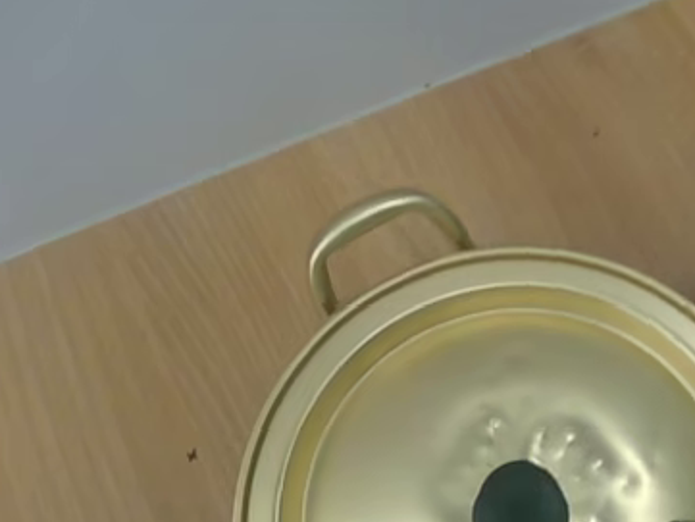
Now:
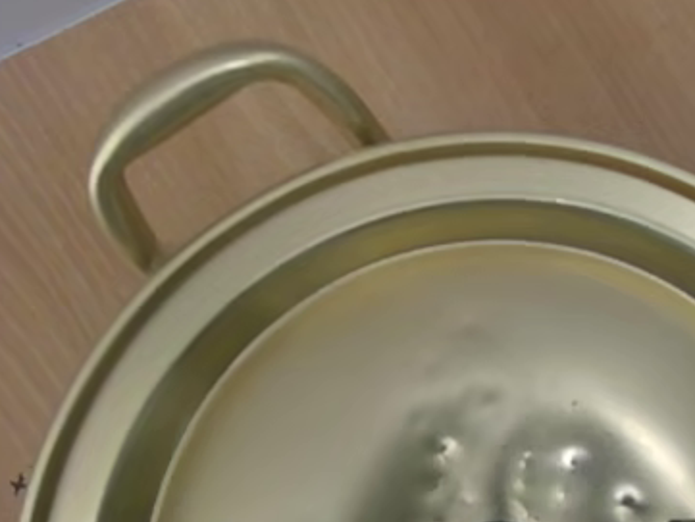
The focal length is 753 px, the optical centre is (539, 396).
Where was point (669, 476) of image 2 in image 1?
[625, 453]
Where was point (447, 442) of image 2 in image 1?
[496, 421]
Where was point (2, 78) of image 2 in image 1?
[210, 188]
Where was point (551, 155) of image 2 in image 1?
[569, 264]
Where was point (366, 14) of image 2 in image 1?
[454, 161]
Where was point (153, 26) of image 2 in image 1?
[311, 160]
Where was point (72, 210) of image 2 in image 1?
[246, 277]
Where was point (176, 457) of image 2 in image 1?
[336, 421]
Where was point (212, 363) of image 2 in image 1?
[363, 368]
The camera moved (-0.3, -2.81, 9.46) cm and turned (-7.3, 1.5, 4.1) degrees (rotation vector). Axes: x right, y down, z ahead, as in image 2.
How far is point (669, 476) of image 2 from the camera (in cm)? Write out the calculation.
In image 1: (625, 453)
Lens distortion: small
With the camera's turn undone = (625, 453) rotated by (7.3, -1.5, -4.1) degrees = (605, 351)
Disparity in y = 351 - 476 = -125 px
Pixels from centre = 351 - 396 = -45 px
Depth = (focal length · move down - pixels from centre · move ahead) / disparity = (753 · (-2.81) - (-45) · 9.46) / (-125) = (-2115.93 - (-425.7)) / (-125) = -1690.23 / (-125) = 13.5 cm
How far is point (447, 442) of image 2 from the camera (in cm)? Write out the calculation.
In image 1: (496, 421)
Lens distortion: small
With the camera's turn undone = (496, 421) rotated by (7.3, -1.5, -4.1) degrees = (474, 329)
Disparity in y = 329 - 442 = -113 px
Pixels from centre = 329 - 396 = -67 px
Depth = (focal length · move down - pixels from centre · move ahead) / disparity = (753 · (-2.81) - (-67) · 9.46) / (-113) = (-2115.93 - (-633.82)) / (-113) = -1482.11 / (-113) = 13.1 cm
